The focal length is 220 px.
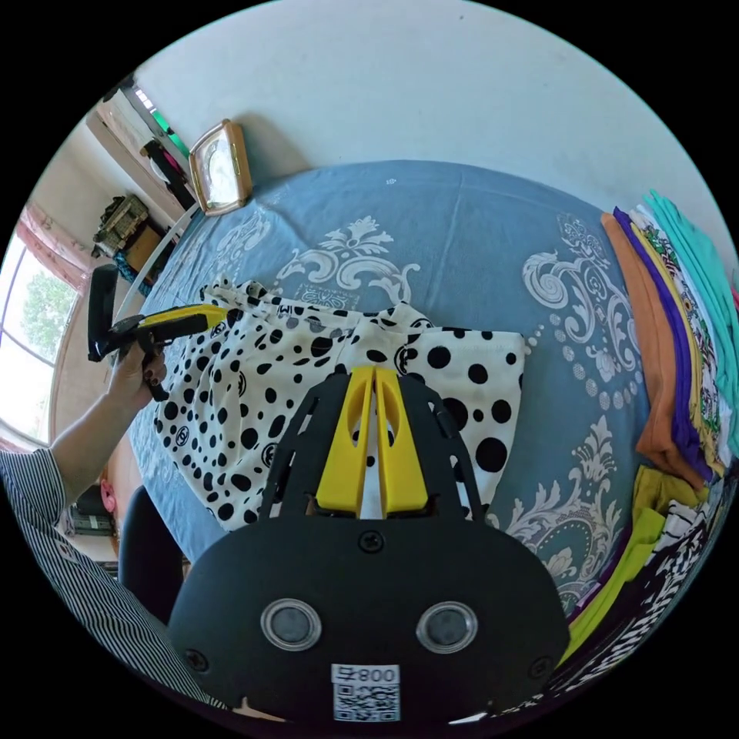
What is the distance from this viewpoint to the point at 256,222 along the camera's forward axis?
0.62 metres

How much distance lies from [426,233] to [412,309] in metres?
0.21

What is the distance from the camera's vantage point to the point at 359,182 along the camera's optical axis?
51.6cm

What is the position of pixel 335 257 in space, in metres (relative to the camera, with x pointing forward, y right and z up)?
(0.430, -0.081, 0.258)

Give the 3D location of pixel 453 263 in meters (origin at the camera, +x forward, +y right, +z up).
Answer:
(0.351, 0.150, 0.205)

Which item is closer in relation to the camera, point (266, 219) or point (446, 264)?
point (446, 264)

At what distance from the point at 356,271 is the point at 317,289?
0.09 meters

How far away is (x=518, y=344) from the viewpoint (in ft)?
0.80

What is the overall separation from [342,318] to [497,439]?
0.970ft

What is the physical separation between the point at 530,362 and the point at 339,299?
34.4cm

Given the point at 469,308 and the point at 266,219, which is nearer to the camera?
the point at 469,308

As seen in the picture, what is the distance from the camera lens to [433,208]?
0.40 meters

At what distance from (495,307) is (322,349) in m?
0.29

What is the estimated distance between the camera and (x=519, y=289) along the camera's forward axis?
0.996ft

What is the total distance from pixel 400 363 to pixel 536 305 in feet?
0.84

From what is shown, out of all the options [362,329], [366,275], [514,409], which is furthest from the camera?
[366,275]

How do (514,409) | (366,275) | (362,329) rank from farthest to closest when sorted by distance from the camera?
(366,275), (362,329), (514,409)

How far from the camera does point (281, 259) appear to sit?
486 millimetres

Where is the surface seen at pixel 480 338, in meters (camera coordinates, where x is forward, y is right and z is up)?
(0.264, 0.145, 0.049)

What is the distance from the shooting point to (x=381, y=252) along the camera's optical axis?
40.1 centimetres

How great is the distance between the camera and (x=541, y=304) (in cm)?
28.5

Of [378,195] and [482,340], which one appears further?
[378,195]

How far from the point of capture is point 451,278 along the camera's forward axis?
344mm
